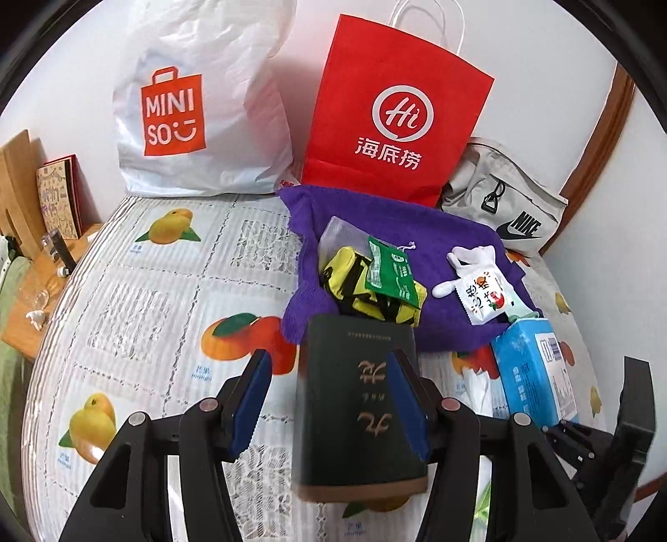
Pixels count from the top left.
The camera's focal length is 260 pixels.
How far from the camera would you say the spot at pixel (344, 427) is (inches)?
Around 5.0 in
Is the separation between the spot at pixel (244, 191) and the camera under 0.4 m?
Yep
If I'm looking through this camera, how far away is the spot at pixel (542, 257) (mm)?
Around 601 mm
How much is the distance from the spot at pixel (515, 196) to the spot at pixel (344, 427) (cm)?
Around 47.0 cm
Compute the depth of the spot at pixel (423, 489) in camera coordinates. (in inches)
Around 4.4 in
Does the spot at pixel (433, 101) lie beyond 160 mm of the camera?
Yep
